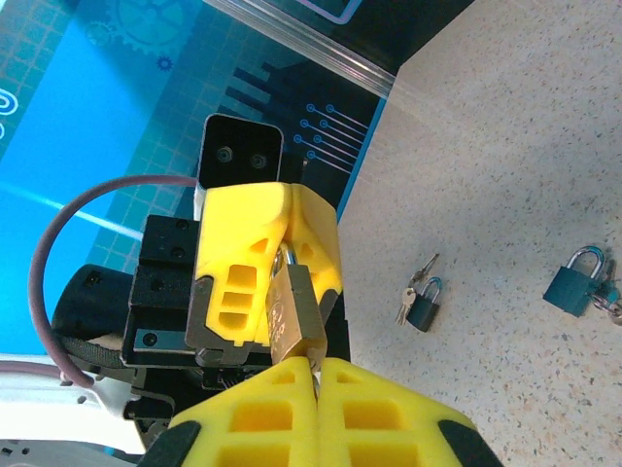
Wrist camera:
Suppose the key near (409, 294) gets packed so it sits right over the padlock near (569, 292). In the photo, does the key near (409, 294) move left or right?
right
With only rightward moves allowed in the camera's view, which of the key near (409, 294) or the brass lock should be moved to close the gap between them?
the brass lock
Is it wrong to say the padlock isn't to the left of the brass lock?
no
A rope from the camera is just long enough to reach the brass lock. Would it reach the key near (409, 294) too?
no
